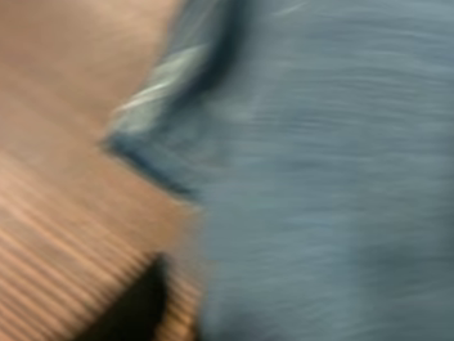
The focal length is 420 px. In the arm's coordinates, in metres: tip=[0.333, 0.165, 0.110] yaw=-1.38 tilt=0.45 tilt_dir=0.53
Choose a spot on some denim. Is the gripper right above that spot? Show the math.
Denim: at (396, 119)
Spot straight below the gripper: (282, 188)
Offset right in the picture ~ 0.054 m
Offset up in the picture ~ 0.035 m
Picture right, in the arm's axes = (cos(yaw), sin(yaw)) = (cos(-1.38), sin(-1.38)) = (0.190, -0.982)
Picture up, in the arm's axes = (-sin(yaw), cos(yaw)) = (0.982, 0.190)
Move = offset right * picture right + offset up * picture up = 0.054 * (0.190, -0.982) + 0.035 * (0.982, 0.190) = (0.045, -0.046) m
Target = tip + move = (0.333, 0.165) + (0.045, -0.046) = (0.378, 0.119) m
Distance to move = sqrt(0.045**2 + (-0.046)**2) = 0.064 m
Lined up (within 0.02 m)? 0.064 >= 0.02, so no
